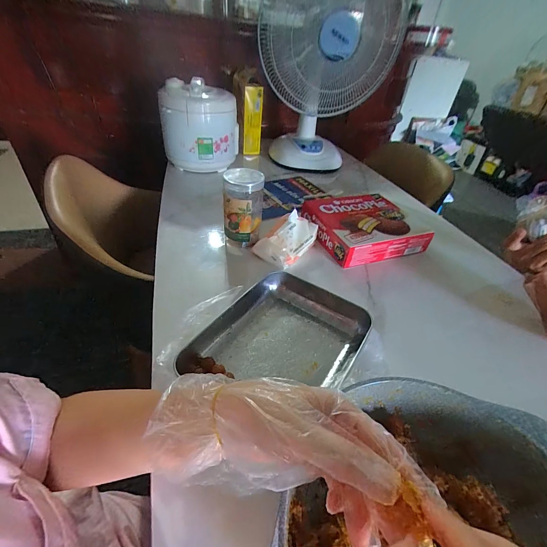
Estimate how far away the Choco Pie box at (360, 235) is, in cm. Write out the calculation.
Edge pixels: (324, 249), (433, 231)
Physical span ~ 27.8 cm
Span in pixels = sqrt((433 - 324)**2 + (249 - 231)**2) = 110 px
Focal length ~ 290 px
Depth = focal length * physical span / span in pixels = 290 * 27.8 / 110 = 73.3 cm
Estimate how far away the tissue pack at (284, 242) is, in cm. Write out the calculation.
Edge pixels: (266, 261), (308, 220)
Physical span ~ 13.1 cm
Span in pixels = sqrt((308 - 266)**2 + (261 - 220)**2) = 59 px
Depth = focal length * physical span / span in pixels = 290 * 13.1 / 59 = 64.4 cm
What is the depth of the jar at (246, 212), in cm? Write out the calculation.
Edge pixels: (243, 167), (243, 248)
Physical span ~ 17.7 cm
Span in pixels = 248 - 167 = 81 px
Depth = focal length * physical span / span in pixels = 290 * 17.7 / 81 = 63.4 cm
